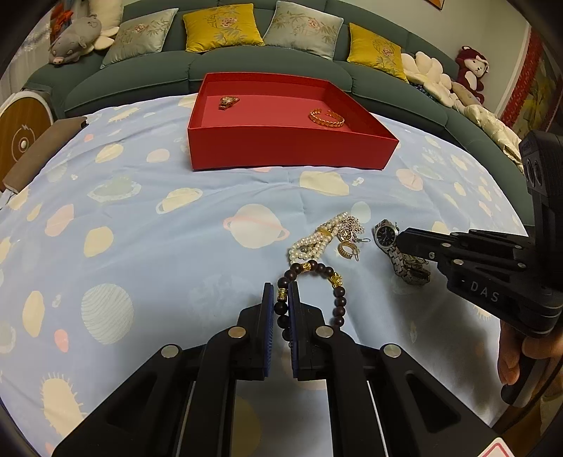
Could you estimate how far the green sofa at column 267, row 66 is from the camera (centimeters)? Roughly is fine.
68 cm

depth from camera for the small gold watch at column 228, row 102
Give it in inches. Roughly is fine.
11 in

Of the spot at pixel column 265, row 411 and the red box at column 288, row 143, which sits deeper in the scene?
The red box at column 288, row 143

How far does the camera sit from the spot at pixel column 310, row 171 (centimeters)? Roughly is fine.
23 cm

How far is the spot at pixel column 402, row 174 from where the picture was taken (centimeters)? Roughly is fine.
27 cm

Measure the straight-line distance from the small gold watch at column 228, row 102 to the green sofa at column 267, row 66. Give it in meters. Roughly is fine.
0.61 m

